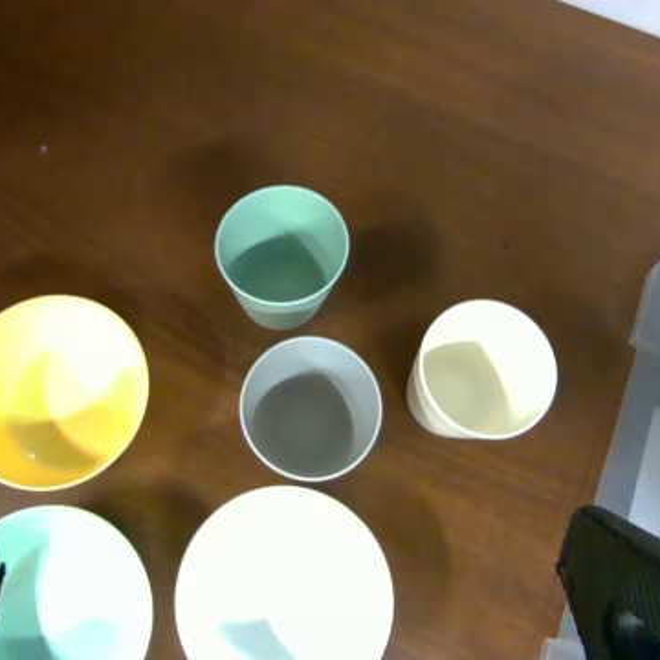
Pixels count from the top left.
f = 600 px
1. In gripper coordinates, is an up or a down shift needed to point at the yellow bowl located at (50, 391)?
The gripper should go down.
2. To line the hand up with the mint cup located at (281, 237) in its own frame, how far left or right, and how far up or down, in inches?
Move 0.1 inches to the left and 1.9 inches down.
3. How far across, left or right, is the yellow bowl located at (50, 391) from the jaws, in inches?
That's 6.3 inches to the left.
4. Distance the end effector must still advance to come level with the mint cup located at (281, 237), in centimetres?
Looks like 31.8 centimetres.
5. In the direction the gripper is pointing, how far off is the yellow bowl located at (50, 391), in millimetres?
Approx. 271 millimetres.
